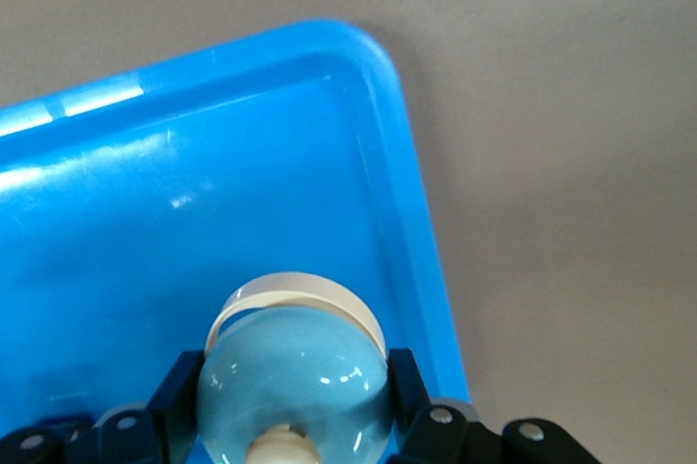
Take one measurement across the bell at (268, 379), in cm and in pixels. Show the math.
Real size ≈ 5.3 cm
Edges: (199, 379), (388, 379)
Size in pixels = 388 - 199 = 189 px
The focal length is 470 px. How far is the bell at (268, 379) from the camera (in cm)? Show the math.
Depth = focal length · real size / size in pixels = 470 · 5.3 / 189 = 13.2 cm
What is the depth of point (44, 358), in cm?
28.2
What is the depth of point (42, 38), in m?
0.242
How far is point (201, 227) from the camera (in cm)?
25.6
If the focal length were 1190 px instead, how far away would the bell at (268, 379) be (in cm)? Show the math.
Depth = focal length · real size / size in pixels = 1190 · 5.3 / 189 = 33.4 cm
